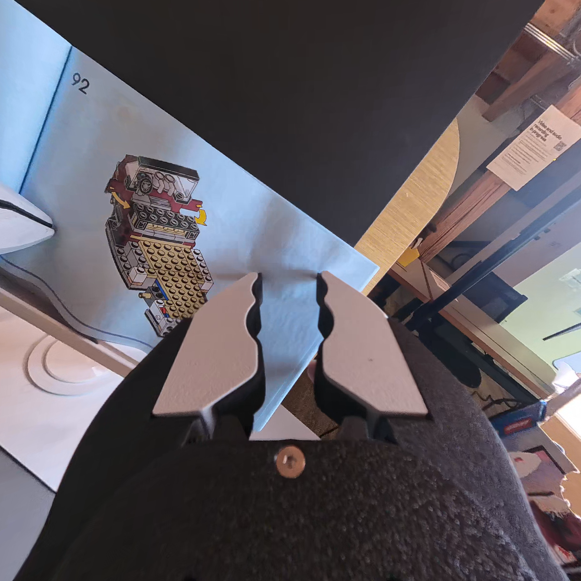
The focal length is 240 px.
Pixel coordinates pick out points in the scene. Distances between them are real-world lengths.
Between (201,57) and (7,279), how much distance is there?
0.160 m

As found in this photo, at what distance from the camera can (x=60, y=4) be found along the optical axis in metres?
0.111

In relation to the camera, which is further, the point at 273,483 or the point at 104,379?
the point at 104,379

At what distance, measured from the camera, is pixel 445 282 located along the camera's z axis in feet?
5.785

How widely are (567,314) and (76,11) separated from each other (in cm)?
515.4

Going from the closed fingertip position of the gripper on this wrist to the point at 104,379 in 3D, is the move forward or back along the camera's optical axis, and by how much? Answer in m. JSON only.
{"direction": "forward", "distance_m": 0.121}

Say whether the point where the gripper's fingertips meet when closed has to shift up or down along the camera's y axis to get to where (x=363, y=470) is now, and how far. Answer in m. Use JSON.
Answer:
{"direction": "down", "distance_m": 0.044}

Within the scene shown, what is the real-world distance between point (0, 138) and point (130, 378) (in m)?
0.145

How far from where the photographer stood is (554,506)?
0.161 metres

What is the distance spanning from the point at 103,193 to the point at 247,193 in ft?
0.252

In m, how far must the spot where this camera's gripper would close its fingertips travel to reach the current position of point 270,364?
0.055

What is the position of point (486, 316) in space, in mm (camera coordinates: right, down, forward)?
(1459, 190, 1812)

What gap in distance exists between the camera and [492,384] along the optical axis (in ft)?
5.963

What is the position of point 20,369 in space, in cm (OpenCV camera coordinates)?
(-26.4, 7.7, 23.8)

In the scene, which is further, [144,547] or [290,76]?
[290,76]

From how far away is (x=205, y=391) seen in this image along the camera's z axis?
67mm

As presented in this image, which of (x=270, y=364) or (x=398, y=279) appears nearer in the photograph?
(x=270, y=364)

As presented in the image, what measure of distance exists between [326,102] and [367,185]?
4.2cm

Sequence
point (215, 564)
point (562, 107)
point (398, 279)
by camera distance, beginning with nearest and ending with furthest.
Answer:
point (215, 564) → point (398, 279) → point (562, 107)

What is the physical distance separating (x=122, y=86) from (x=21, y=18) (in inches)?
1.58

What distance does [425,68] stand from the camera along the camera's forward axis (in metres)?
0.109

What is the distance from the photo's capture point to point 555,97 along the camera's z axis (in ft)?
10.998

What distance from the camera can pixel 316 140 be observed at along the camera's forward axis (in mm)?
117

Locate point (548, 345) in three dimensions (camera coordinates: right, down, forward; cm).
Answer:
(362.0, 77.0, 341.6)

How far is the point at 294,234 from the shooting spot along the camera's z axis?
132 millimetres

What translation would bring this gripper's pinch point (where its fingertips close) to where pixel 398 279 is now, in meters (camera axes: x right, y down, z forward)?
(0.564, -0.049, 1.121)

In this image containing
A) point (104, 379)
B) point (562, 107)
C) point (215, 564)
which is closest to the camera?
point (215, 564)
